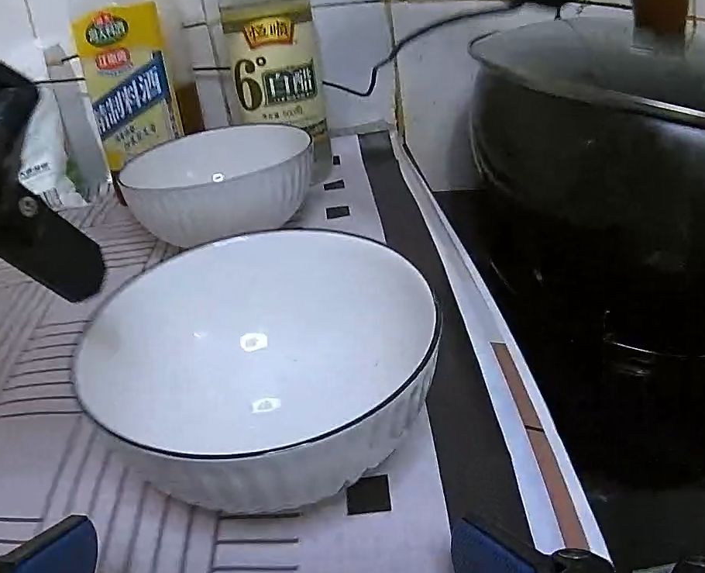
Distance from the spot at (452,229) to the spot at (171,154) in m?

roughly 0.183m

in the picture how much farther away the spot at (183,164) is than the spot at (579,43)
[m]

roughly 0.057m

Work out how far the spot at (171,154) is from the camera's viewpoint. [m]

roughly 0.356m

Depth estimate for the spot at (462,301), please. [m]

roughly 0.281m

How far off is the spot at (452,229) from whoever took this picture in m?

roughly 0.345m

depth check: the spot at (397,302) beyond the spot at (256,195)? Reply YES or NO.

NO

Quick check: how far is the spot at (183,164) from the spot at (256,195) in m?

roughly 0.098m

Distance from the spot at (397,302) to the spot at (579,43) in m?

roughly 0.231m

